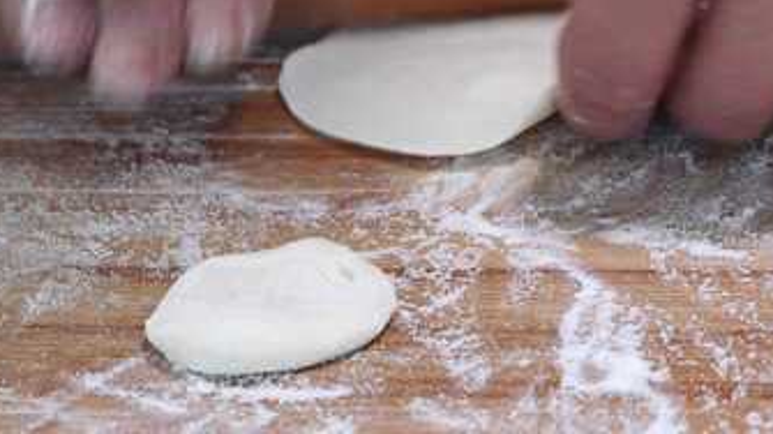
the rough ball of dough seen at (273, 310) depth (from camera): 48.9 centimetres
